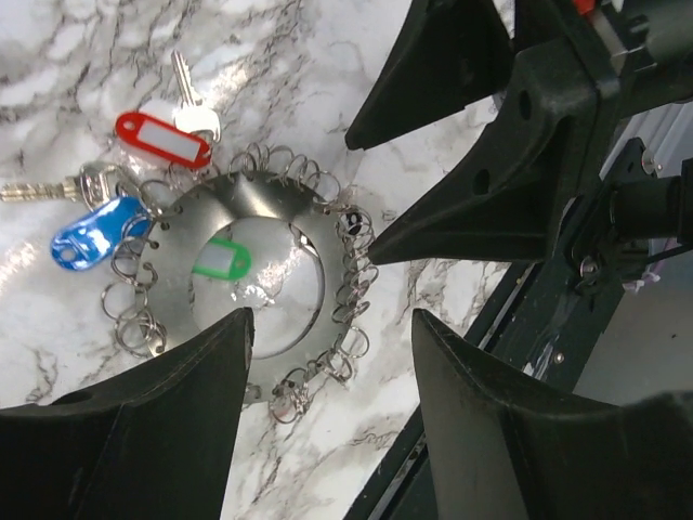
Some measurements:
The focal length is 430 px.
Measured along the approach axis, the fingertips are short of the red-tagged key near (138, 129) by 11.5 cm.
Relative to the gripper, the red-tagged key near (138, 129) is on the left.
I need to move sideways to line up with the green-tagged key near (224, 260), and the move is 6.6 cm to the left.
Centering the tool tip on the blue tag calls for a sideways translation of 12.4 cm to the left.
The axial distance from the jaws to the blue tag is 6.2 cm.
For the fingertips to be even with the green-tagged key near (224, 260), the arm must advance 8.0 cm.
